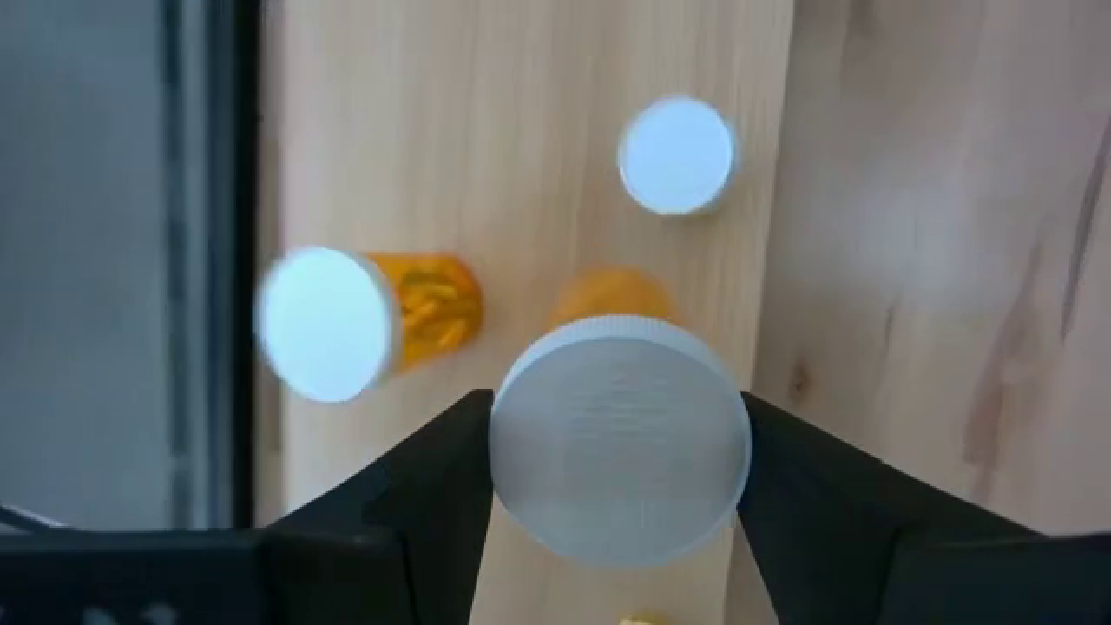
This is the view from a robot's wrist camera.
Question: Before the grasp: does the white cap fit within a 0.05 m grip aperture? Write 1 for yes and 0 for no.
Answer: 1

